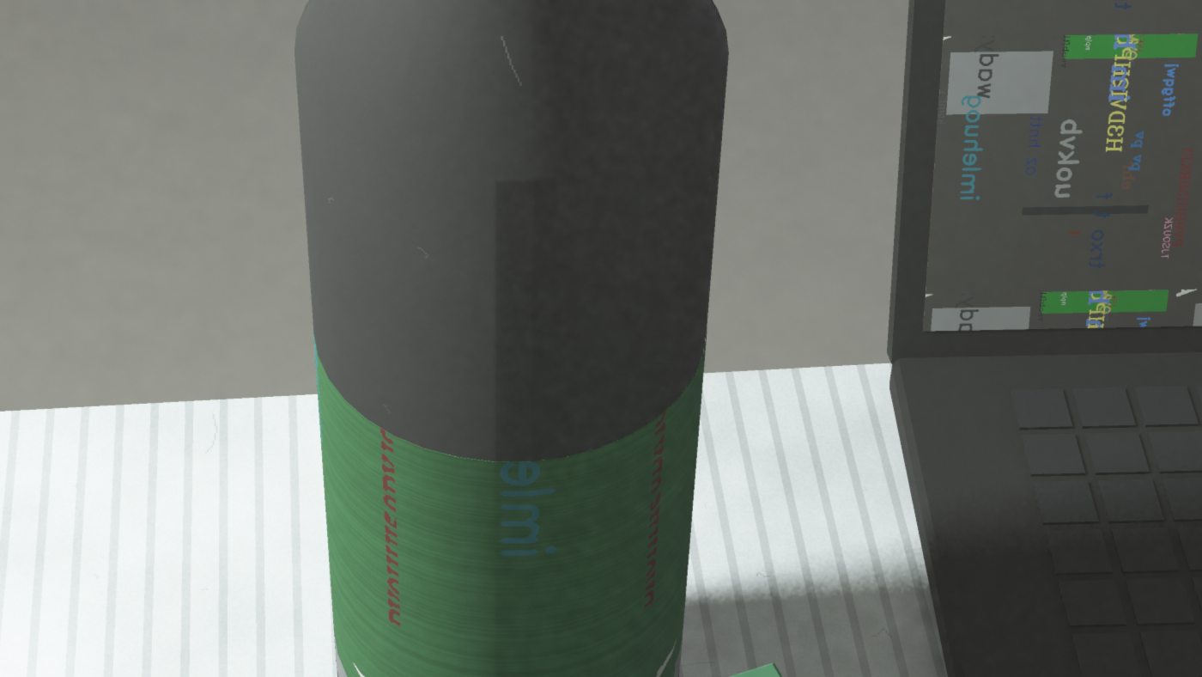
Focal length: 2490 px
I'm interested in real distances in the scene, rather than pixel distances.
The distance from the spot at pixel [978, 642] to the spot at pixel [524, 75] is 275 millimeters.
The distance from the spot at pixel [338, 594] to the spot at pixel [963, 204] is 244 millimeters.
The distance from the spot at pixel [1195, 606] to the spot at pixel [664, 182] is 272 millimeters.
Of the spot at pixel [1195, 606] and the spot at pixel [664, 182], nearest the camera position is the spot at pixel [664, 182].
